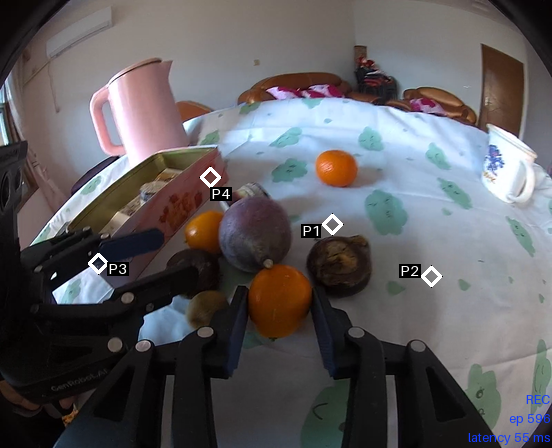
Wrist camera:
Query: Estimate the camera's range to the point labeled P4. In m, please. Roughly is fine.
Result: 0.23 m
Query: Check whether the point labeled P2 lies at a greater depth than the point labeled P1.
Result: no
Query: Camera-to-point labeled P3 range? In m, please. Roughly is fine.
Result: 0.11 m
